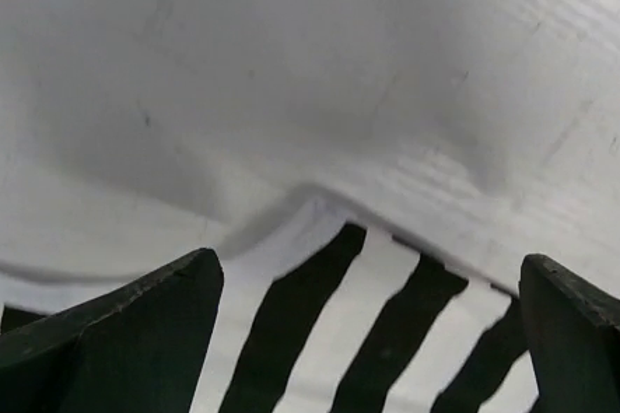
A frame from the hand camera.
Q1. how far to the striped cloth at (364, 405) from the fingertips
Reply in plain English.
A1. From the end effector fingertips to the striped cloth at (364, 405) it is 9.1 cm.

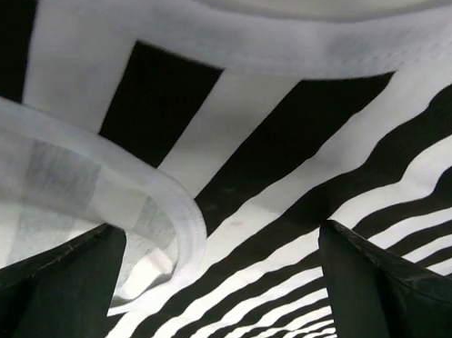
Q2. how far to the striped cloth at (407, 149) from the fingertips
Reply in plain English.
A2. From the end effector fingertips to the striped cloth at (407, 149) it is 7.7 cm.

